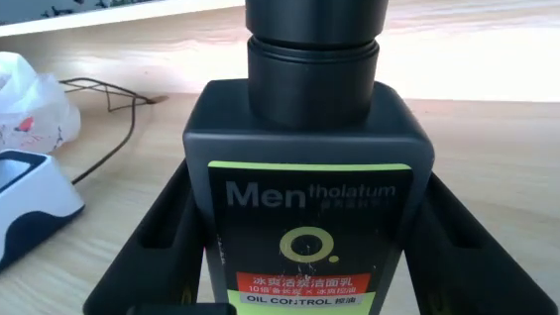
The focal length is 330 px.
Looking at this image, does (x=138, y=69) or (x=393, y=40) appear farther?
(x=138, y=69)

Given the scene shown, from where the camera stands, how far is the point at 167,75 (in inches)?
25.83

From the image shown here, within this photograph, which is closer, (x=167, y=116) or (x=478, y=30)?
(x=478, y=30)

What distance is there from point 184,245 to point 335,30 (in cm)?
6.1

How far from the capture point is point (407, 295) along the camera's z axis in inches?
7.81

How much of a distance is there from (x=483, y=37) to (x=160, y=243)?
0.396 metres

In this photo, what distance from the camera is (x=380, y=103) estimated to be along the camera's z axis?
0.300 feet

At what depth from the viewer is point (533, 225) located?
0.225m

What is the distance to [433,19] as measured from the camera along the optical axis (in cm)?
36.3

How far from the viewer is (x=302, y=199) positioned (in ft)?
0.274

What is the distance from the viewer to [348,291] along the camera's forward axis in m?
0.102

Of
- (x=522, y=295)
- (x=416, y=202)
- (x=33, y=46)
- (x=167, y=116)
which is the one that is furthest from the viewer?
(x=33, y=46)

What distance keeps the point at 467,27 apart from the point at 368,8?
1.161 ft

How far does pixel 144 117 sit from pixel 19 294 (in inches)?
14.10

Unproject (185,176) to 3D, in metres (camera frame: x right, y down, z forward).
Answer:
(-0.030, 0.006, 0.104)

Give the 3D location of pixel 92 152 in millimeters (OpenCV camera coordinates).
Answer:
(-274, -8, 470)

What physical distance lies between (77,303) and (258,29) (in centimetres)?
25.9

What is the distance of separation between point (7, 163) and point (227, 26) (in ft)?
1.156

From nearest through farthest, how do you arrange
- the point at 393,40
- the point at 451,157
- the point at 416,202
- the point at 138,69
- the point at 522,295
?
the point at 522,295, the point at 416,202, the point at 451,157, the point at 393,40, the point at 138,69

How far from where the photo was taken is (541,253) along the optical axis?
0.207 m

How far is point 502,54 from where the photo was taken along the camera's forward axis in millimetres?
350

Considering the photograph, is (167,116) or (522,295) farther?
(167,116)

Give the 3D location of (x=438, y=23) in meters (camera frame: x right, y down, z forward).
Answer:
(0.176, -0.149, 0.363)
